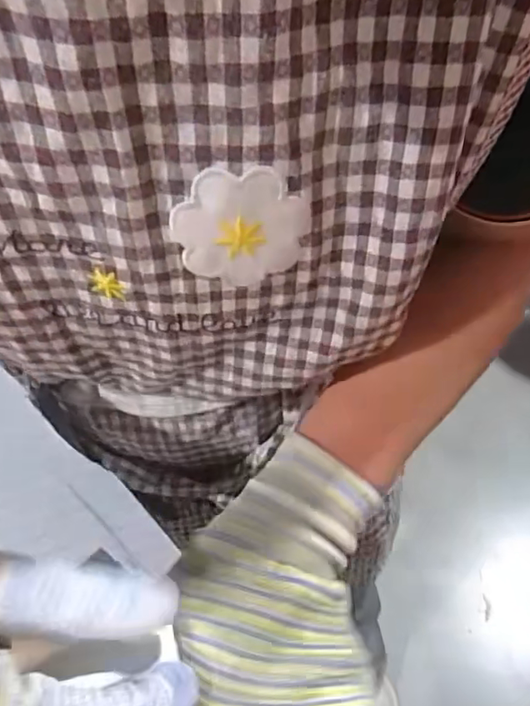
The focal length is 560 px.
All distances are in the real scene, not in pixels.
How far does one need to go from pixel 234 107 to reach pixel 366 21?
4.7 centimetres

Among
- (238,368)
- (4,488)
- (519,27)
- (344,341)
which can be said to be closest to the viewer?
(519,27)

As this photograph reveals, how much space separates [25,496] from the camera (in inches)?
17.47

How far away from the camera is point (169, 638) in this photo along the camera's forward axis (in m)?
0.215

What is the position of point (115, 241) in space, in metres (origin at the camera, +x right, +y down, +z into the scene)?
(-0.051, -0.038, 0.204)

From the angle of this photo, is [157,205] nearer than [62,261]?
Yes

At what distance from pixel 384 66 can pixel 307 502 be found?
0.559 feet

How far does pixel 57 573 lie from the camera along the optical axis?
0.641 ft

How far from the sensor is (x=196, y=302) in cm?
22.8

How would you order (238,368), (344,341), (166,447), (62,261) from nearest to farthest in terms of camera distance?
(62,261) < (344,341) < (238,368) < (166,447)

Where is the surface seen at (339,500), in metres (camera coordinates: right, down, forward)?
(0.034, 0.067, 0.249)

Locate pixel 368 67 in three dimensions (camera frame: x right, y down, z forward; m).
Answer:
(0.033, -0.088, 0.178)

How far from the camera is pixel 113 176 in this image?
18.5 centimetres

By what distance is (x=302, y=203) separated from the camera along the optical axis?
199 millimetres

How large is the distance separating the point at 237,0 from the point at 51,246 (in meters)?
0.105

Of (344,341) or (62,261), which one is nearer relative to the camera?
(62,261)

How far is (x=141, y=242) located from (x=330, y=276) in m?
0.074

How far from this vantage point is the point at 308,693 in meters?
0.201

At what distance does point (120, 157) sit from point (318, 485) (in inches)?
6.02

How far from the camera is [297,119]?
0.593 feet

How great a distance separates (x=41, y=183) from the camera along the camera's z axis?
188 mm

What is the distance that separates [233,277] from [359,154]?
6.4cm

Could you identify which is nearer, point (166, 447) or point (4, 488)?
point (166, 447)
